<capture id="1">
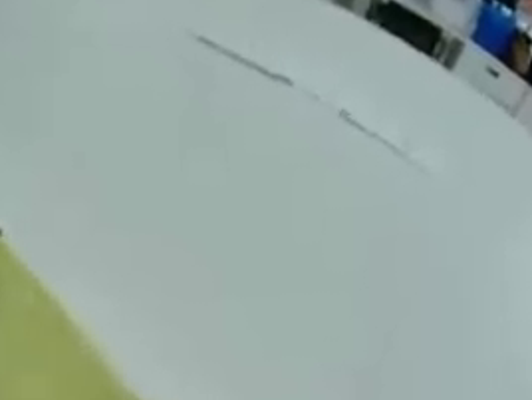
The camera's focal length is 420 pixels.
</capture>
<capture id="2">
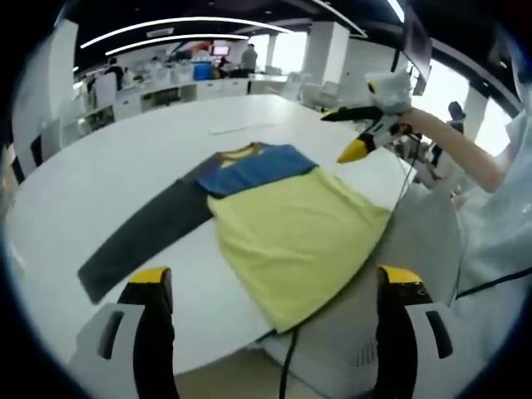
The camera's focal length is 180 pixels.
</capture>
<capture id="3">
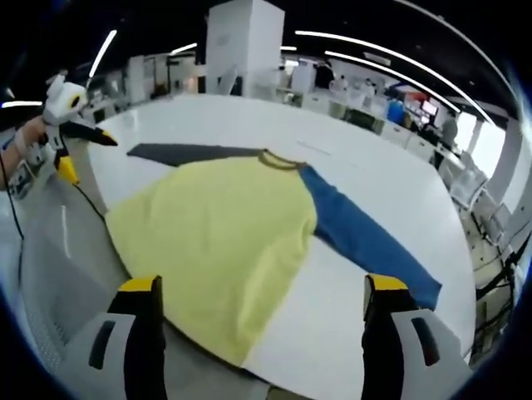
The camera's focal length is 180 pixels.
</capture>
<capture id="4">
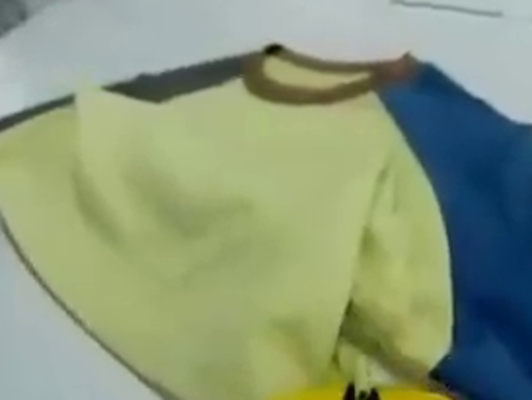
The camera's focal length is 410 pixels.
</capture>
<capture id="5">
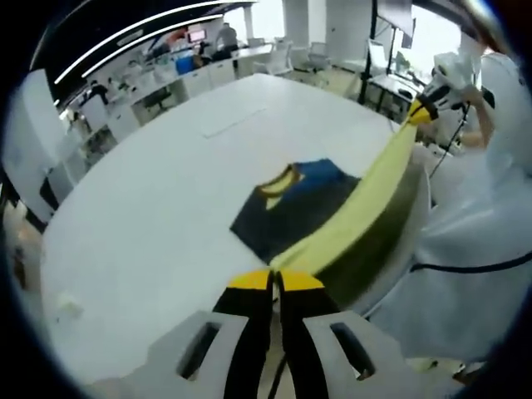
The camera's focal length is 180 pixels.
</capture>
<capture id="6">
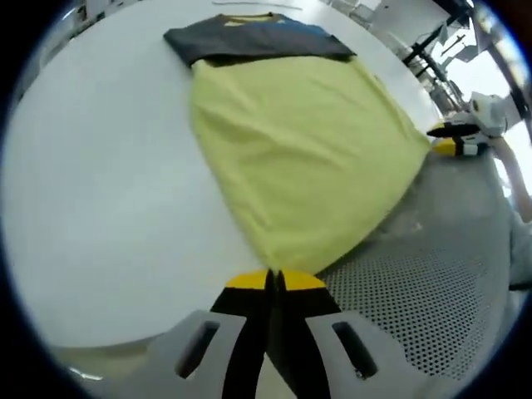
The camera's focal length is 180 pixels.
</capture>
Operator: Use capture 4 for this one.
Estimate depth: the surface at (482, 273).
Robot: about 14.3 cm
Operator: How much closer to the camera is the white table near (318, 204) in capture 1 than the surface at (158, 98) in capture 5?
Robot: 200.4 cm
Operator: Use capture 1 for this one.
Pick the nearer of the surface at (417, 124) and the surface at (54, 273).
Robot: the surface at (54, 273)
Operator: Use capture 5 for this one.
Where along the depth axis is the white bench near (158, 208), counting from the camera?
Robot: about 45.6 cm
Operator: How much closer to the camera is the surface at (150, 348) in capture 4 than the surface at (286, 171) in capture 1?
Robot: 13.8 cm
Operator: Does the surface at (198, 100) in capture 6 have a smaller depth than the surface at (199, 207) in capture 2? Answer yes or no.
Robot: yes
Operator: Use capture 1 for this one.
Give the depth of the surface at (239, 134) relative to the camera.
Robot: about 32.1 cm
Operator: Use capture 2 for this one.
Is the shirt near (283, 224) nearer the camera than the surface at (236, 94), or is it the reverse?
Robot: the shirt near (283, 224)
